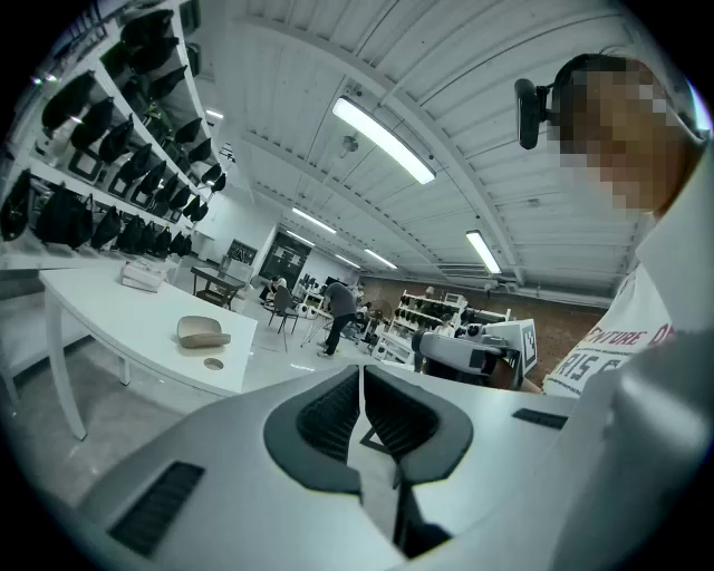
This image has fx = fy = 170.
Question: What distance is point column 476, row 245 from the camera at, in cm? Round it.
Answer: About 211 centimetres.

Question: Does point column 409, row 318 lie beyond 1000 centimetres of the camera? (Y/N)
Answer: N.

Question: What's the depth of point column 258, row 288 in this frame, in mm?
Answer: Point column 258, row 288 sits about 4347 millimetres away.

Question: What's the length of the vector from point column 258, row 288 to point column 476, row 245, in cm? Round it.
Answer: Looks like 509 centimetres.

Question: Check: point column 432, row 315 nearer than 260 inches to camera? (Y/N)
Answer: Y.

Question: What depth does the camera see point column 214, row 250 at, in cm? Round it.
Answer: That's 392 centimetres.

